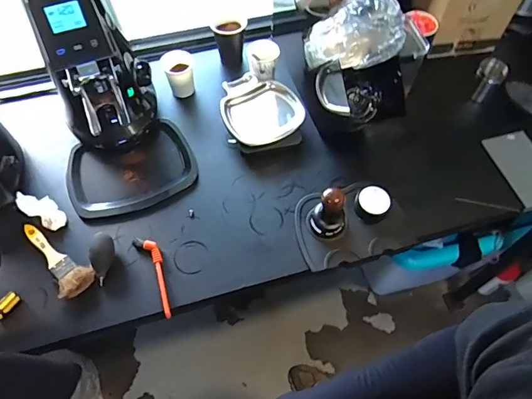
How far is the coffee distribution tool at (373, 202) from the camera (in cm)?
75.4
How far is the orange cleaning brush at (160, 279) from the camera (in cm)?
70.9
